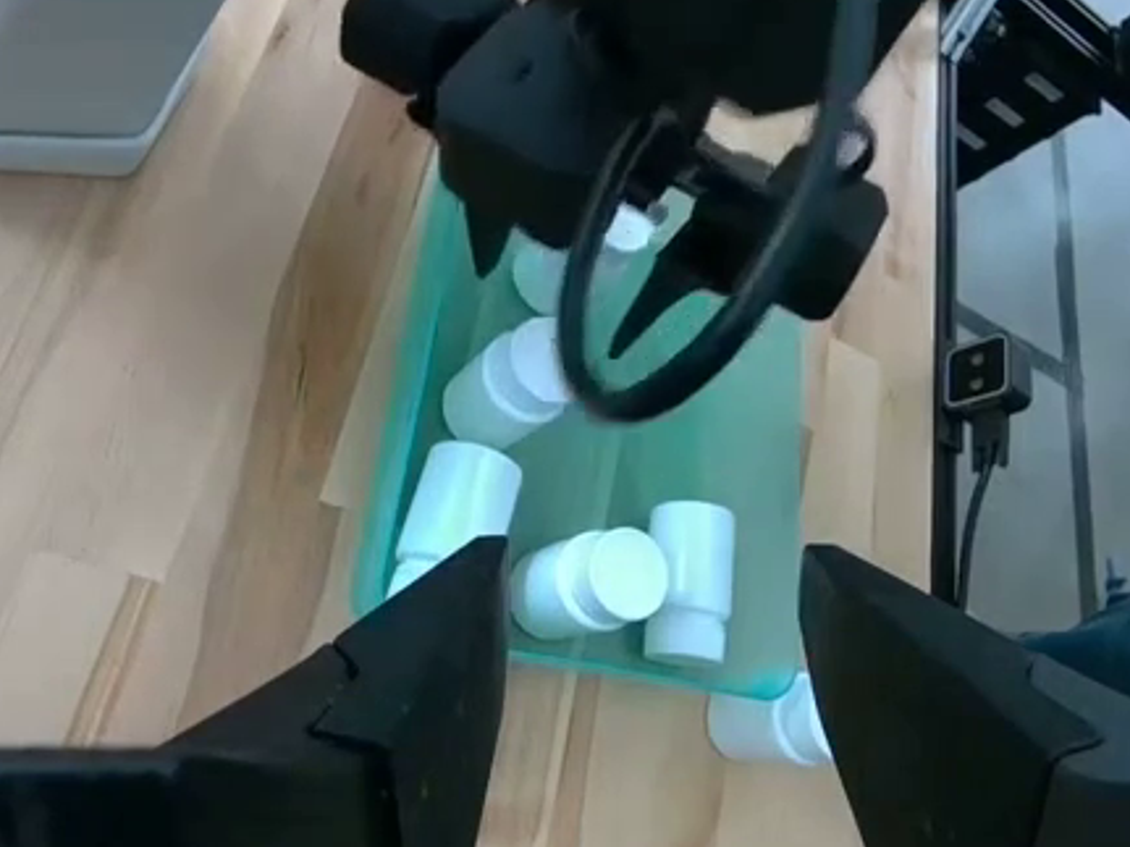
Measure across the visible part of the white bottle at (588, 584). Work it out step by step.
Actual span ~ 3.8 cm
Edge pixels: (581, 535), (596, 631)
Span in the image = sqrt((596 - 581)**2 + (631 - 535)**2) = 97 px
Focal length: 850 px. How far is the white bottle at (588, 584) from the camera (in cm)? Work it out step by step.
Distance from the camera = focal length * actual span / span in the image = 850 * 3.8 / 97 = 33.3 cm
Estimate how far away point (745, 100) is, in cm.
18.9
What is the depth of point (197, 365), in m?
0.337
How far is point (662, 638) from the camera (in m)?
0.378
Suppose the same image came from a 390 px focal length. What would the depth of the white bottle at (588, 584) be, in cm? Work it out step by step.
Distance from the camera = focal length * actual span / span in the image = 390 * 3.8 / 97 = 15.3 cm
